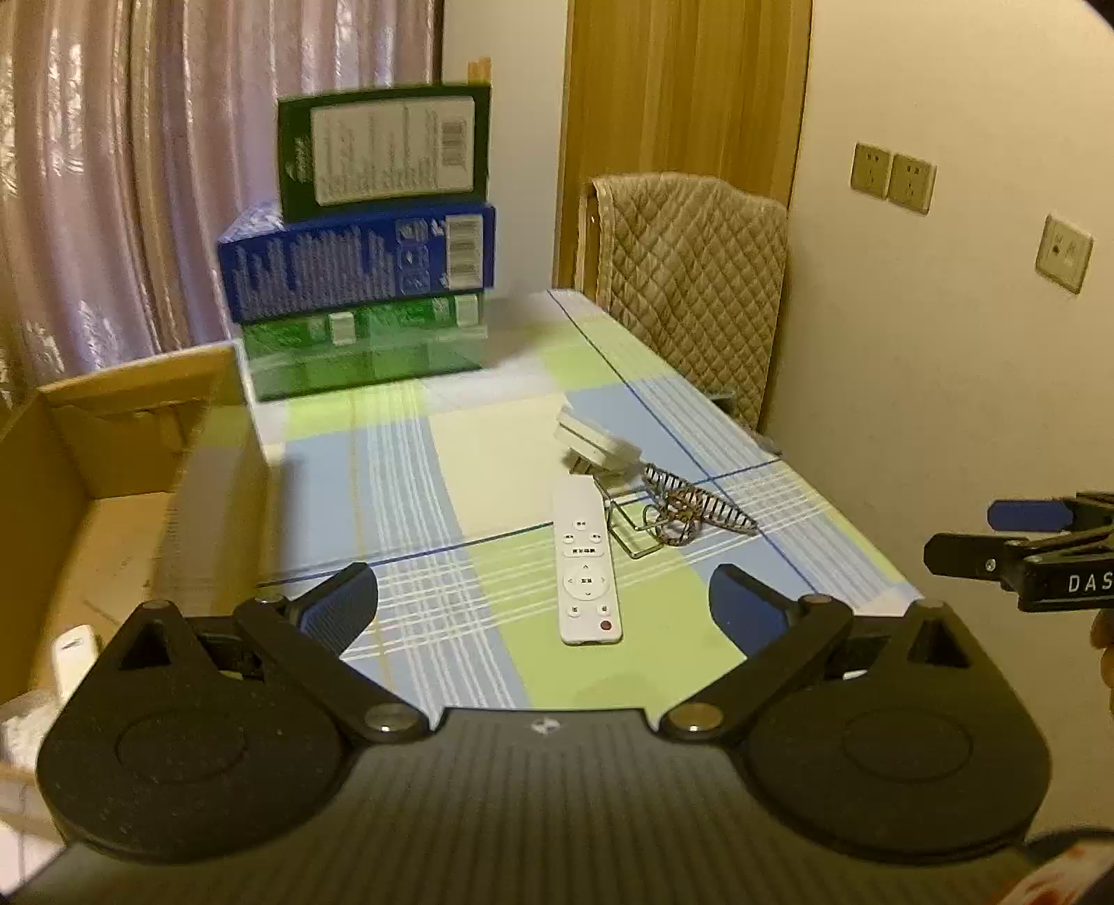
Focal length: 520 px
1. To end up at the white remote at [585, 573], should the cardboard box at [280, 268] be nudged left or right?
Right.
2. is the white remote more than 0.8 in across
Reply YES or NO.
YES.
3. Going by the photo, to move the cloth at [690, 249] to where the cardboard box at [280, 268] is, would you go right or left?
Left.
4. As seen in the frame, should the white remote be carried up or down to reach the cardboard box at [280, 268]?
Up.
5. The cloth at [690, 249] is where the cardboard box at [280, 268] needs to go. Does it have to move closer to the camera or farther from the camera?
Farther.
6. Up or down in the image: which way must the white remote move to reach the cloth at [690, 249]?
Up.
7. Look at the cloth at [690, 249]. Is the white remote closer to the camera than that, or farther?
Closer.
